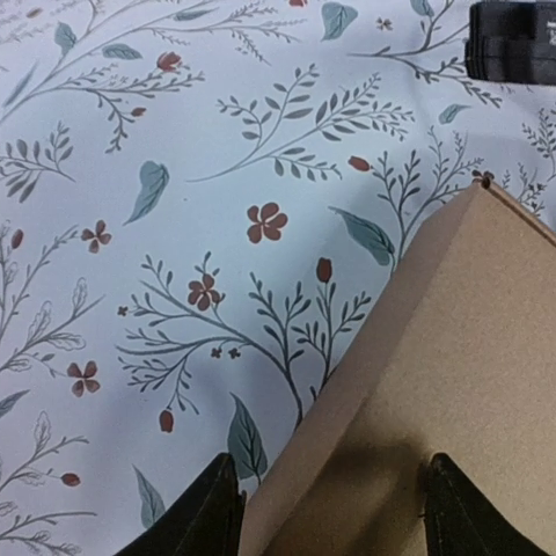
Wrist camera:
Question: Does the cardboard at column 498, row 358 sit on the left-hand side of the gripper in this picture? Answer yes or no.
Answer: no

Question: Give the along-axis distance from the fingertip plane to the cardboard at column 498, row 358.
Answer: 2.1 cm

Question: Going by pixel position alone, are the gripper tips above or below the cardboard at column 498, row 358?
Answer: below

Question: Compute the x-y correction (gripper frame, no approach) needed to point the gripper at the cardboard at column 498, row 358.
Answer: 4.7 cm right and 2.1 cm up

